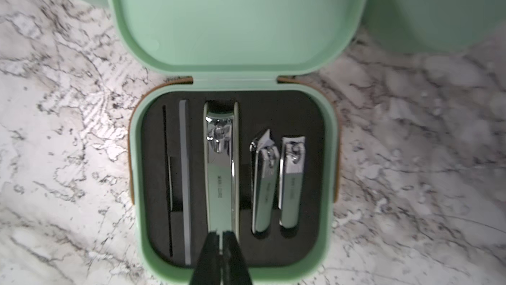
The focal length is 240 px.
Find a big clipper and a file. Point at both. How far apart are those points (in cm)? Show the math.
Big clipper: at (220, 170), depth ~ 13.4 cm
File: at (184, 181), depth ~ 13.6 cm
Gap in the image plane ~ 2.1 cm
Depth gap = 13.6 - 13.4 = 0.2 cm
Distance = sqrt(gap in the image plane**2 + depth gap**2) = sqrt(2.1**2 + 0.2**2) = 2.1 cm
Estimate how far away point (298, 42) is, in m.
0.109
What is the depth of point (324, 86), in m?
0.143
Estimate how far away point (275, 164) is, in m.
0.134
